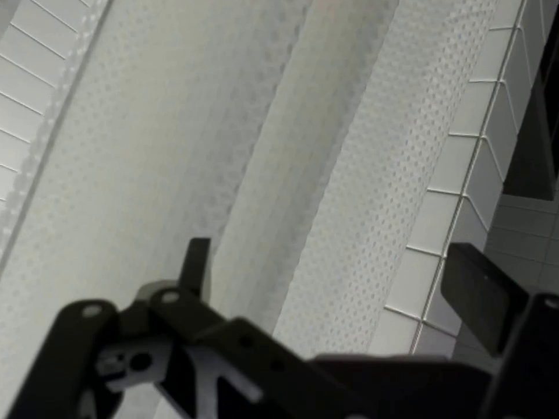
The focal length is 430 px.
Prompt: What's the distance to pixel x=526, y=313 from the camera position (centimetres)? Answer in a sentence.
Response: The z-distance from the camera to pixel x=526, y=313 is 11.5 centimetres.

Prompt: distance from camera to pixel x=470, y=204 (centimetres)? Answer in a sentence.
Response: The distance from the camera to pixel x=470, y=204 is 53.3 centimetres.

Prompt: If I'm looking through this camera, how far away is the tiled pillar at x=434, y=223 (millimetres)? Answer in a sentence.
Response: The z-distance from the camera to the tiled pillar at x=434, y=223 is 521 millimetres.

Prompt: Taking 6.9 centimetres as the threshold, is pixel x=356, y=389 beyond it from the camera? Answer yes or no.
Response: yes

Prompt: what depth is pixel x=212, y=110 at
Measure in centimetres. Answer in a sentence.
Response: From the lens, pixel x=212, y=110 is about 17.4 centimetres away.

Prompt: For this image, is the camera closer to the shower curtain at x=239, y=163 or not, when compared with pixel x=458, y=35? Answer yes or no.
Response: yes

